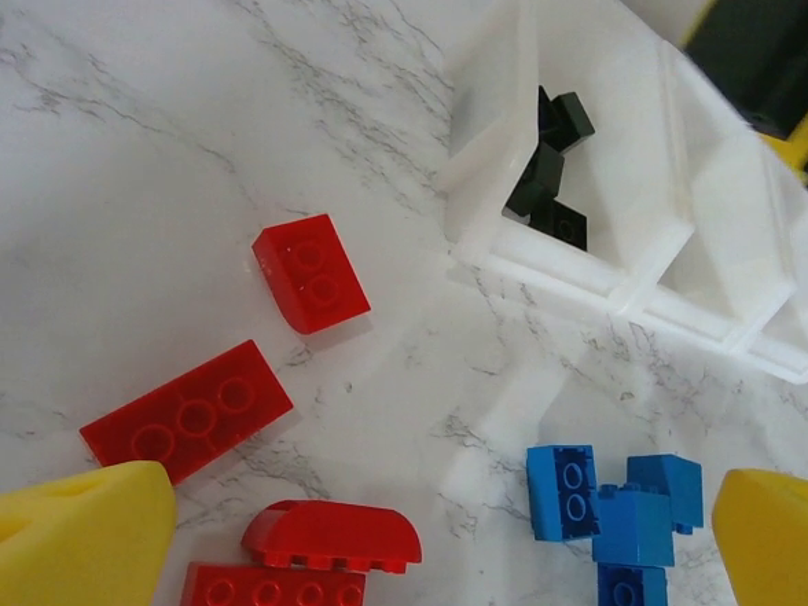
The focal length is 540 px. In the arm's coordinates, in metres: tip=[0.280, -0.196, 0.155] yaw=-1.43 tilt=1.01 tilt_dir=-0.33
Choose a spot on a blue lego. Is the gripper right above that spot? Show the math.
Blue lego: pixel (564, 487)
Spot straight below the gripper: (226, 502)
Offset right in the picture ≈ 0.164 m
Offset up in the picture ≈ 0.011 m
Picture right, in the arm's axes = (cos(yaw), sin(yaw)) = (cos(-1.43), sin(-1.43)) = (0.140, -0.990)
Picture up, in the arm's axes = (-sin(yaw), cos(yaw)) = (0.990, 0.140)
Move = offset right × picture right + offset up × picture up = 0.164 × (0.140, -0.990) + 0.011 × (0.990, 0.140) = (0.034, -0.161) m
Goal = tip + move = (0.280, -0.196) + (0.034, -0.161) = (0.314, -0.357) m
Distance to move = √(0.034² + (-0.161)²) = 0.165 m
Lined up (within 0.02 m)? 0.165 ≥ 0.02, so no
